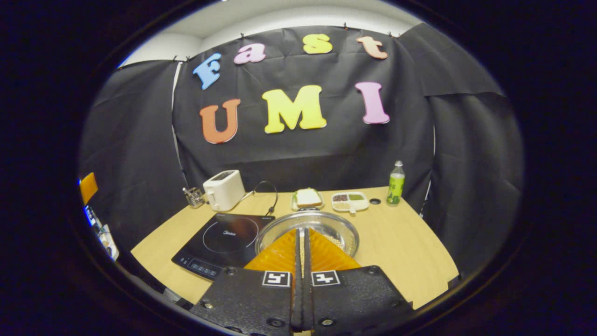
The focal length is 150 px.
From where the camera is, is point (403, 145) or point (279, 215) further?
point (403, 145)

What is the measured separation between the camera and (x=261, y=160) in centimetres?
88.0

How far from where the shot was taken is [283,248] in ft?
0.343

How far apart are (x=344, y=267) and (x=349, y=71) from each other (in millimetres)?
1012

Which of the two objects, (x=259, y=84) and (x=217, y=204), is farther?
(x=259, y=84)

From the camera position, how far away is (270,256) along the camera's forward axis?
92mm

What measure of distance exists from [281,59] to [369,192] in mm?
1058

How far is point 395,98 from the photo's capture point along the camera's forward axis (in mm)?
675

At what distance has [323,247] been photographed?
0.107 metres

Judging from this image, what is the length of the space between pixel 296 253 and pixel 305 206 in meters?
0.537

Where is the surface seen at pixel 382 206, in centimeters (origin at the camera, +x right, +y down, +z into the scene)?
(35.5, 17.0, 55.9)

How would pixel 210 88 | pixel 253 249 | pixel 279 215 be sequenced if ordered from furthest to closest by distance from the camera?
1. pixel 210 88
2. pixel 279 215
3. pixel 253 249

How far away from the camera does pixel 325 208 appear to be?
62.8 cm

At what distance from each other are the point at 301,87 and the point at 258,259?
93.2 centimetres

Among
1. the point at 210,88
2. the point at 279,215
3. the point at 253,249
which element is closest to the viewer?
the point at 253,249

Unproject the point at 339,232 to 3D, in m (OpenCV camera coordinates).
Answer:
(0.117, 0.202, 0.394)

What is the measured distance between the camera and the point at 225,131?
2.667ft

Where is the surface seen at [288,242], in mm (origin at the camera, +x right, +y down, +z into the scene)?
(-9, 69, 116)

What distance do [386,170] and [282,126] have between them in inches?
27.44

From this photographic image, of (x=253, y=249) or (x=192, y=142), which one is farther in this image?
(x=192, y=142)

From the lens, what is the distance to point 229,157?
854 millimetres

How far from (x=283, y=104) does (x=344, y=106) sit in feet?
1.153

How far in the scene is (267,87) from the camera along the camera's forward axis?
0.771 meters
